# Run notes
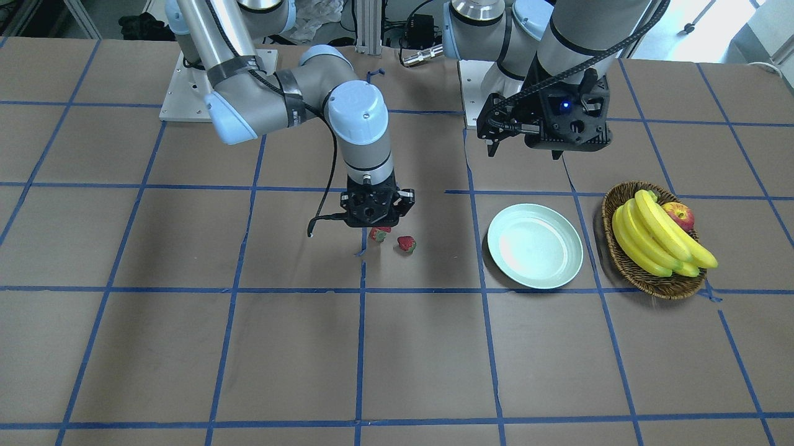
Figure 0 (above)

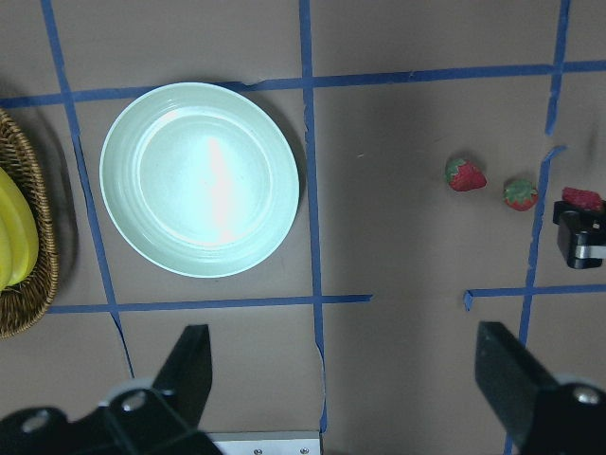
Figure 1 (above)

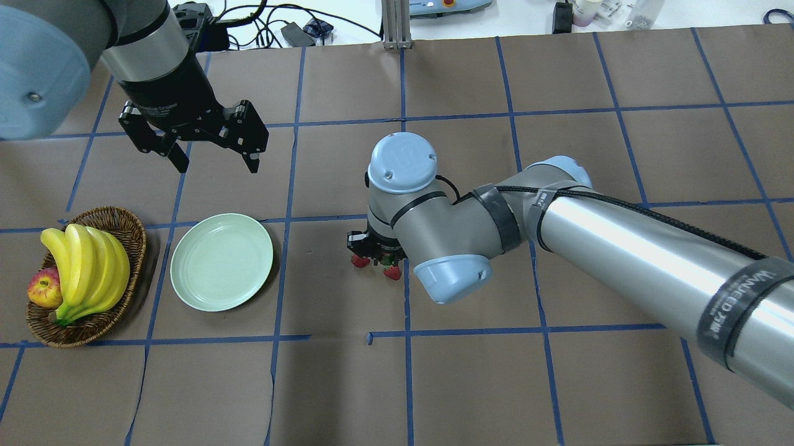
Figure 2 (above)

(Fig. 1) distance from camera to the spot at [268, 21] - 41 cm
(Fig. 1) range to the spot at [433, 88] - 43 cm
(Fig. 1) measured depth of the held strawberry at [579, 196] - 38 cm
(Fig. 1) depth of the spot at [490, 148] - 45 cm
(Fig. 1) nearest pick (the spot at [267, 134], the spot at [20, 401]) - The spot at [267, 134]
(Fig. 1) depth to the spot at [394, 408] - 56 cm
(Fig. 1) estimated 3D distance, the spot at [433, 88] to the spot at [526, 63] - 9 cm
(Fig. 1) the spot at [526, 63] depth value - 42 cm
